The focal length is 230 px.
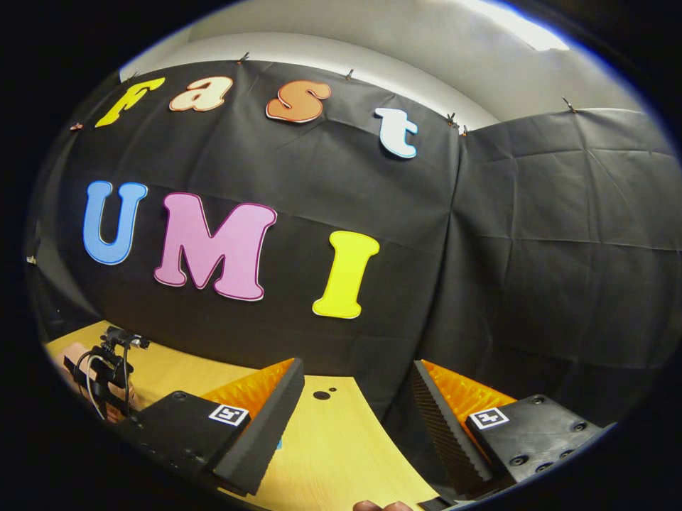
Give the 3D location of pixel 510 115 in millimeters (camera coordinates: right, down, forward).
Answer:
(1533, -1526, 1272)

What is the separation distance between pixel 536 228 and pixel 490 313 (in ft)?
1.133

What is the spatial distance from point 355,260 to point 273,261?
0.811ft

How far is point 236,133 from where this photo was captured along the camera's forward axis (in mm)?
569

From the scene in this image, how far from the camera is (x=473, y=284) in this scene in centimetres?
69.1

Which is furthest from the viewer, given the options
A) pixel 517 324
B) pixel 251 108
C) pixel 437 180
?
pixel 437 180

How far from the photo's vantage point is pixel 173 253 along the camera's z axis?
1.802 feet

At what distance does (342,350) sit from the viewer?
0.717 metres

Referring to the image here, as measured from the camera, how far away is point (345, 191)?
68.2cm

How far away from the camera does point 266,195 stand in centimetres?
61.4

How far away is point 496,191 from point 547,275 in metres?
0.394

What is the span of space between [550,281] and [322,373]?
82.1 centimetres

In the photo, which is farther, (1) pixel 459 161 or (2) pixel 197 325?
(1) pixel 459 161

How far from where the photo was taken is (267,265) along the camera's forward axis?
62.7 cm

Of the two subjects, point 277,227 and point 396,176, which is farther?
point 396,176

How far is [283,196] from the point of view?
2.063 feet

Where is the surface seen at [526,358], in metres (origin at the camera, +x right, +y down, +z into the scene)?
(0.538, 0.344, 0.433)
